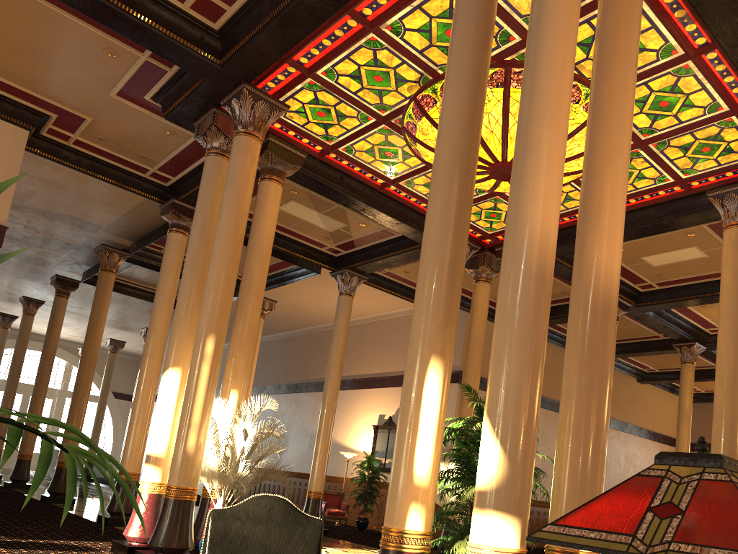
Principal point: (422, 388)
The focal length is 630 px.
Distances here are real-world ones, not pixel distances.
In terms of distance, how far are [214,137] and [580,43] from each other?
15.8ft

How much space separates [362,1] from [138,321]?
20287 millimetres

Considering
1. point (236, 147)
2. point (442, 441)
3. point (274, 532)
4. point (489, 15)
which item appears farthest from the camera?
point (236, 147)

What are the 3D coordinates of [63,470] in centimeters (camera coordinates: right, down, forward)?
(-781, 180, 1381)

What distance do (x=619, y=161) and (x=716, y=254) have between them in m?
8.20

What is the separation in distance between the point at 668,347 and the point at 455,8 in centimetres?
1441

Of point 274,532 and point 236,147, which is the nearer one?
point 274,532

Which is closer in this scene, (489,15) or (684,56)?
(489,15)

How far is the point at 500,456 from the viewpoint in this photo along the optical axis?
3807mm

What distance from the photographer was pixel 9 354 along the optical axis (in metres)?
28.9

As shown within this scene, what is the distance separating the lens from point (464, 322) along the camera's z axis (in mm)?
16319

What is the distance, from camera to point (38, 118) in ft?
31.6

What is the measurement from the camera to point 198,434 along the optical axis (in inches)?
289

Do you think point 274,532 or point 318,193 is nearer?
point 274,532

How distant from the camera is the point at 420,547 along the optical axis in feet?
14.2

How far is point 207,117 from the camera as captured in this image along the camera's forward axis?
27.8 feet

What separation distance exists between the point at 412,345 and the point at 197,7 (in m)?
5.27

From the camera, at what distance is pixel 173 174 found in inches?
440

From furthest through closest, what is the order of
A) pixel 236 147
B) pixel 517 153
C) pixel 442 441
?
pixel 236 147
pixel 442 441
pixel 517 153

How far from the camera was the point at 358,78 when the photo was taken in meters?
7.89

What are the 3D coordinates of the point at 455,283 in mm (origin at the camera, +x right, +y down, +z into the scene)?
(262, -782, 4642)

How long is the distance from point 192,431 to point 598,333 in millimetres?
4910

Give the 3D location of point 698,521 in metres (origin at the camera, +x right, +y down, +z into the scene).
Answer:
(0.33, 0.15, 0.72)
